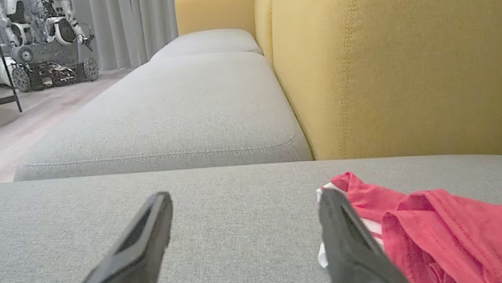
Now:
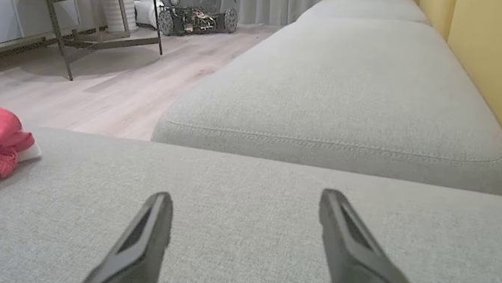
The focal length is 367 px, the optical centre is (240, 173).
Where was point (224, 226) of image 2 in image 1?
[68, 218]
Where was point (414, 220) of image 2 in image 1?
[204, 185]
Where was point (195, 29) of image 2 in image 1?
[55, 82]
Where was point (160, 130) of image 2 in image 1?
[19, 174]
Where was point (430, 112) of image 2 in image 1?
[240, 118]
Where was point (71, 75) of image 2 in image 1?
out of view
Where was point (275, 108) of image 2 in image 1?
[120, 136]
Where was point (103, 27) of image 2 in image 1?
out of view
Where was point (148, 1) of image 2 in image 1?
out of view
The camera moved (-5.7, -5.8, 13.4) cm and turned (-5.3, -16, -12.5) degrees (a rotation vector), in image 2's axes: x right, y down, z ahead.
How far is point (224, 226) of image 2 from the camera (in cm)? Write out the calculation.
In image 1: (68, 218)
Lens distortion: small
With the camera's turn undone = (68, 218) rotated by (5.3, 16, 12.5) degrees = (179, 157)
Parallax in y = 157 − 226 = -69 px
Pixels from centre = 157 − 173 = -16 px
Depth = (focal length × move down − pixels from centre × move ahead) ÷ parallax = (367 × (-5.8) − (-16) × 13.4) ÷ (-69) = (-2128.6 − (-214.4)) ÷ (-69) = -1914.2 ÷ (-69) = 27.7 cm
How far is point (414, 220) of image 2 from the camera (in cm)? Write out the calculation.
In image 1: (204, 185)
Lens distortion: small
With the camera's turn undone = (204, 185) rotated by (5.3, 16, 12.5) degrees = (309, 154)
Parallax in x = 309 − 414 = -105 px
Pixels from centre = 309 − 240 = 69 px
Depth = (focal length × move right − pixels from centre × move ahead) ÷ parallax = (367 × (-5.7) − 69 × 13.4) ÷ (-105) = (-2091.9 − 924.6) ÷ (-105) = -3016.5 ÷ (-105) = 28.7 cm
